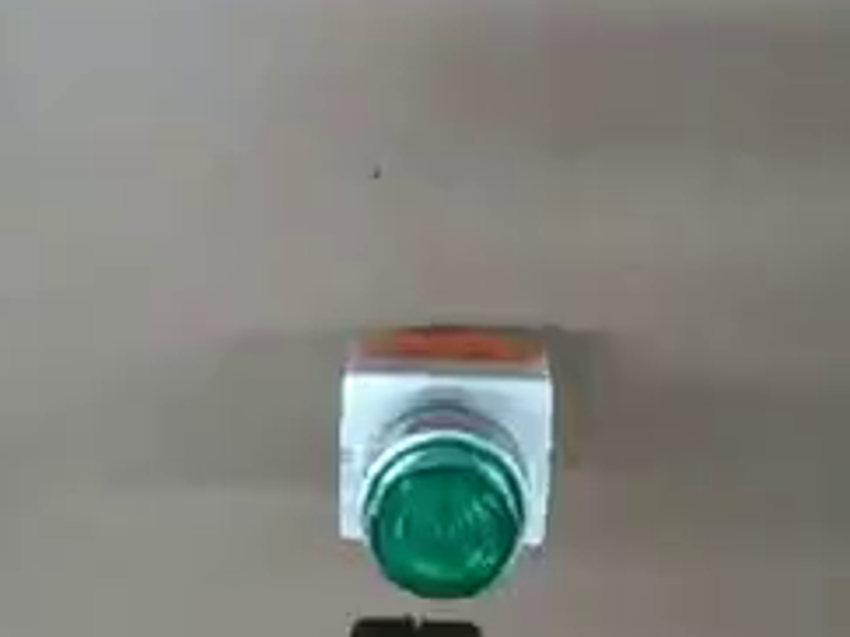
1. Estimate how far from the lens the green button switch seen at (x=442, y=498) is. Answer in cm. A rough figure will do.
About 21 cm
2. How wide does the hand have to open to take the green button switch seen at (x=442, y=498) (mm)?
About 24 mm
